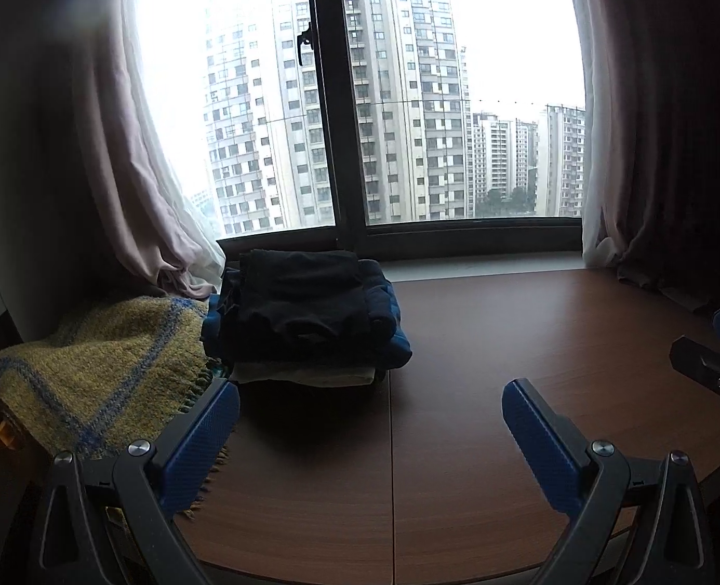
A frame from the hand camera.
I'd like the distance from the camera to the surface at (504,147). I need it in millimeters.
726

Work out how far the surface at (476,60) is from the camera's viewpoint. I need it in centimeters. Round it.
60

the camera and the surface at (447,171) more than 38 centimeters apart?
Yes

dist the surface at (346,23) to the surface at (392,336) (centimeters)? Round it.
74

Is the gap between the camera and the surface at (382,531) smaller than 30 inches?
Yes

